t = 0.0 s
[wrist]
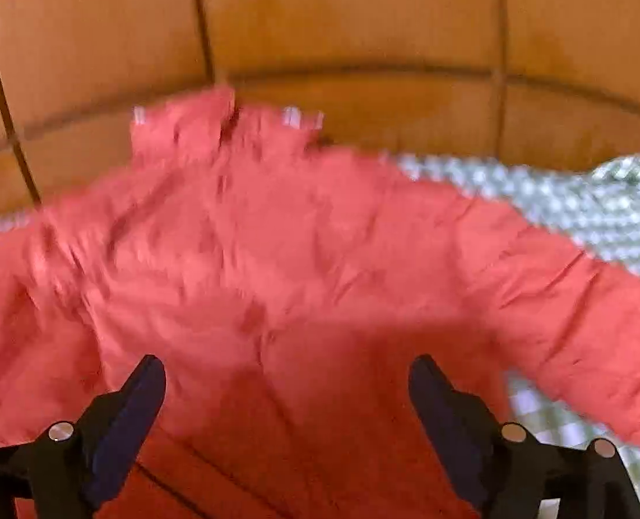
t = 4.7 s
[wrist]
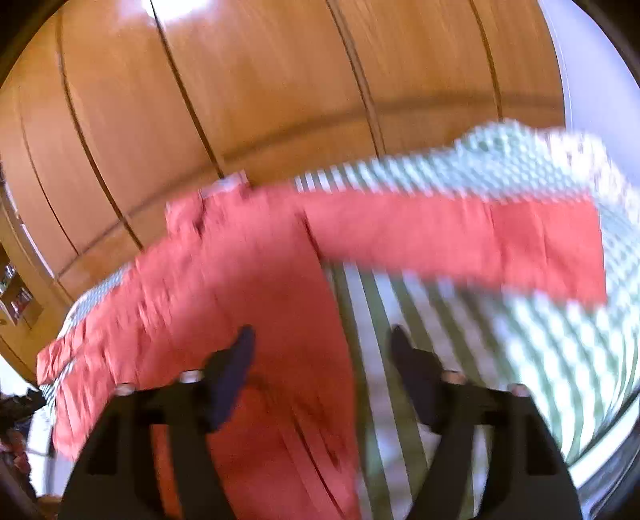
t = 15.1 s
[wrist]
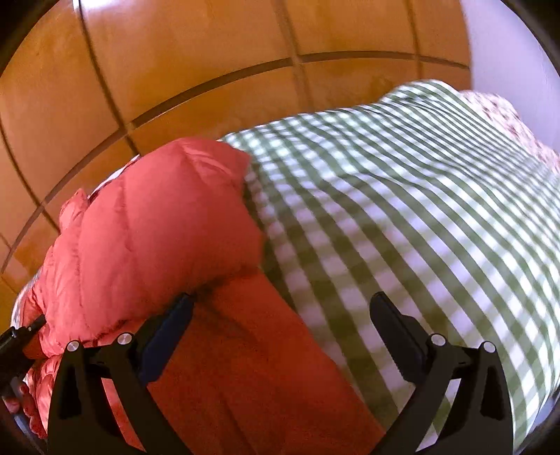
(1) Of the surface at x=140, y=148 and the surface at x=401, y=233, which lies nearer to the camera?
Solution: the surface at x=401, y=233
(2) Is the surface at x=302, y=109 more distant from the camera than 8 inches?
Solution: yes
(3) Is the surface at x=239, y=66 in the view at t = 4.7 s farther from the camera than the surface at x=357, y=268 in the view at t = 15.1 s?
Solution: yes
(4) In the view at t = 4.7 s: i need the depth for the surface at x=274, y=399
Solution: 6.7 inches
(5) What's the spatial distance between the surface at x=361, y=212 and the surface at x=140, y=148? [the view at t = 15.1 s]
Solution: 18.1 inches
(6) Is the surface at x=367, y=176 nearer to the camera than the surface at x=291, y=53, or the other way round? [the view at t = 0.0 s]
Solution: the surface at x=367, y=176
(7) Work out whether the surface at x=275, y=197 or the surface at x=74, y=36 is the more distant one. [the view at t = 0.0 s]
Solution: the surface at x=74, y=36
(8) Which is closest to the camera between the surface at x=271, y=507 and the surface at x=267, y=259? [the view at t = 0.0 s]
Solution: the surface at x=271, y=507
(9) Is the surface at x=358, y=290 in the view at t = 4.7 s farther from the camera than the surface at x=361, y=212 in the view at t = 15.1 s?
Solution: yes
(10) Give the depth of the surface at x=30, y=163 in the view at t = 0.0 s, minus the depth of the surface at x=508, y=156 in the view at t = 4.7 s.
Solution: 4.5 inches
